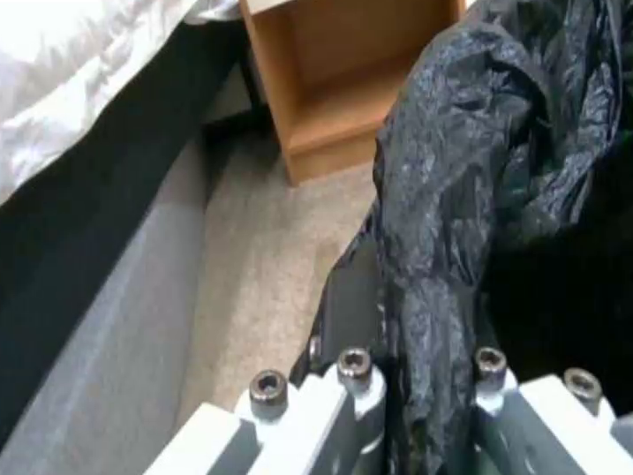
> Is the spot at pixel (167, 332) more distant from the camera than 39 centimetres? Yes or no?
Yes.
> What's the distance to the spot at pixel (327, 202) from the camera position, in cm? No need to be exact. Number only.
86
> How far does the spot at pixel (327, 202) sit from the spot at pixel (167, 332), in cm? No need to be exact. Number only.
37
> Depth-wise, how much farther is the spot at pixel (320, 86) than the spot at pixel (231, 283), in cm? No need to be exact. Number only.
33
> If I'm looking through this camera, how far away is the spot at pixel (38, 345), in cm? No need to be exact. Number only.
40
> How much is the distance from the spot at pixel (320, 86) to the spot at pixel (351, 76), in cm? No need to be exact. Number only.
8
